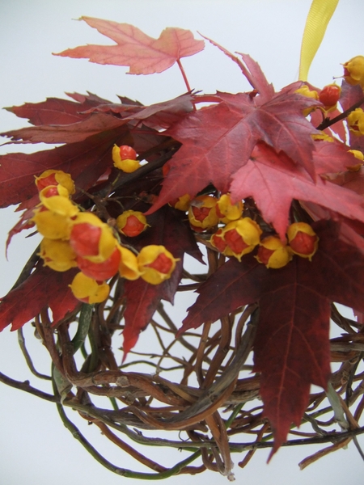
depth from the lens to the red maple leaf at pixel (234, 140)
around 18 cm
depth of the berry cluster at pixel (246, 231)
around 17 cm
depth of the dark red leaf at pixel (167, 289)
around 17 cm
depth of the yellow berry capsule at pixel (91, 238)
around 14 cm
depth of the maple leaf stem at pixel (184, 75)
around 22 cm
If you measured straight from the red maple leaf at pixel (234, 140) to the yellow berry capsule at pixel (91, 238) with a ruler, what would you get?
around 5 cm
